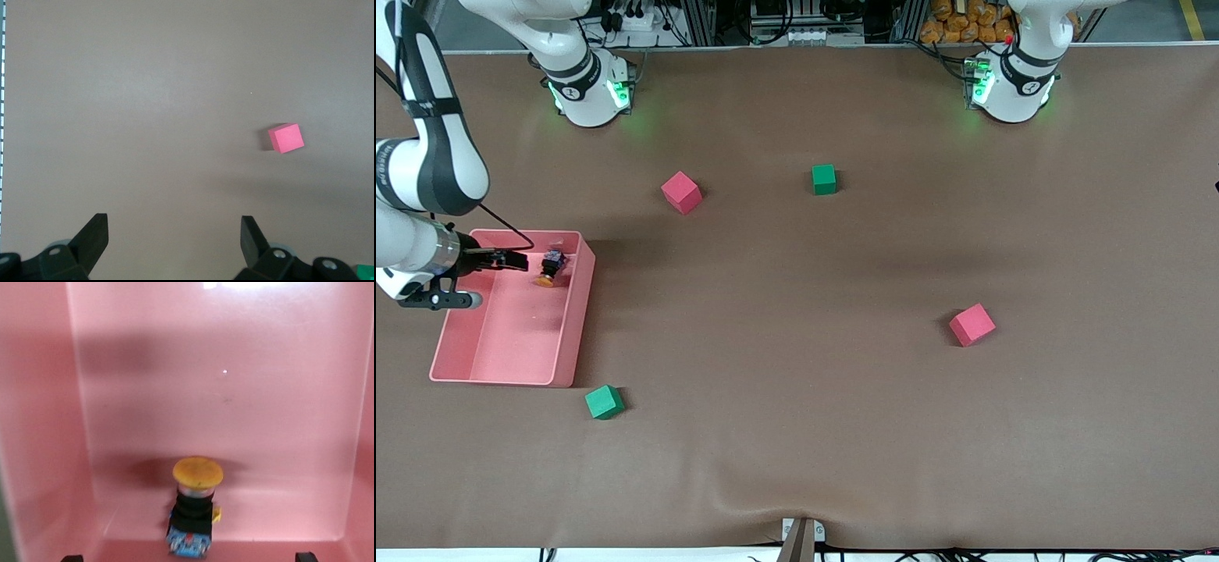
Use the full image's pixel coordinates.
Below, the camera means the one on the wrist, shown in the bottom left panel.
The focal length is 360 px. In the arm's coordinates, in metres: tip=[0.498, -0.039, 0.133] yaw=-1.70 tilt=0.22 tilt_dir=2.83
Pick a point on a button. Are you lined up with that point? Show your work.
Button: at (193, 510)
Spot straight below the gripper: (205, 449)
Offset right in the image ≈ -0.009 m
Offset up in the image ≈ -0.041 m
Image right, in the arm's axes = (cos(yaw), sin(yaw)) = (cos(-1.70), sin(-1.70)) = (-0.129, -0.992)
Image up, in the arm's axes = (-sin(yaw), cos(yaw)) = (0.992, -0.129)
Move = offset right * image right + offset up * image up = -0.009 * (-0.129, -0.992) + (-0.041) * (0.992, -0.129) = (-0.040, 0.014) m
Target = tip + move = (0.498, -0.039) + (-0.040, 0.014) = (0.458, -0.025) m
Distance to move = sqrt((-0.040)^2 + 0.014^2) = 0.042 m
Lined up (within 0.02 m)? 0.042 >= 0.02, so no
